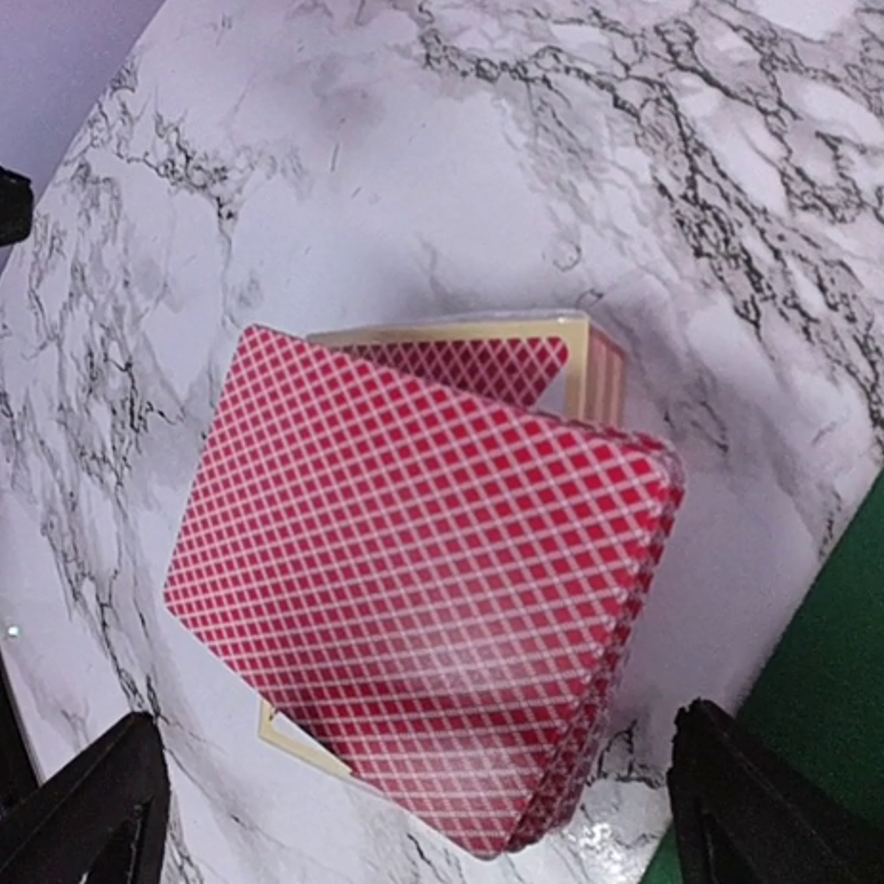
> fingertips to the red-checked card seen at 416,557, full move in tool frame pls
0.1 centimetres to the left, 2.7 centimetres up, 1.6 centimetres forward
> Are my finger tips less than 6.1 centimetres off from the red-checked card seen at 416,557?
yes
